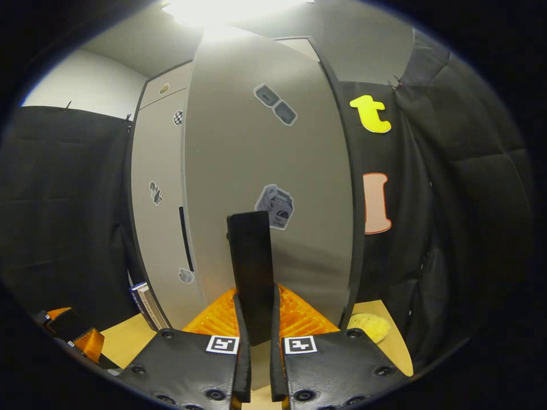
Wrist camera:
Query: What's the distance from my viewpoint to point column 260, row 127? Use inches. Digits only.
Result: 5.8
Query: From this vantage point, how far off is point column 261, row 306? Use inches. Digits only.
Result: 4.8
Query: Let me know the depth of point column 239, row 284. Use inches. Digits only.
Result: 4.6
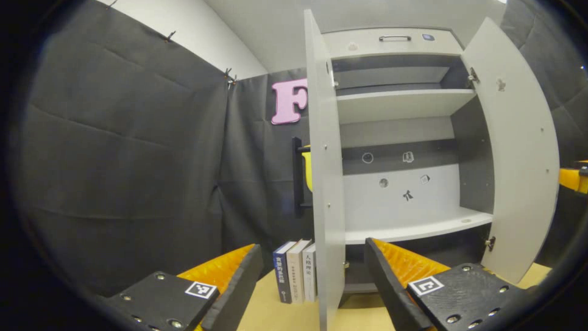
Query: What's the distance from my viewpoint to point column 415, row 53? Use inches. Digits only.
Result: 13.7
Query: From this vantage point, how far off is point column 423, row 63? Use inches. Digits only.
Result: 15.6
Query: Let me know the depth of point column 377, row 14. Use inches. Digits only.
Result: 49.0
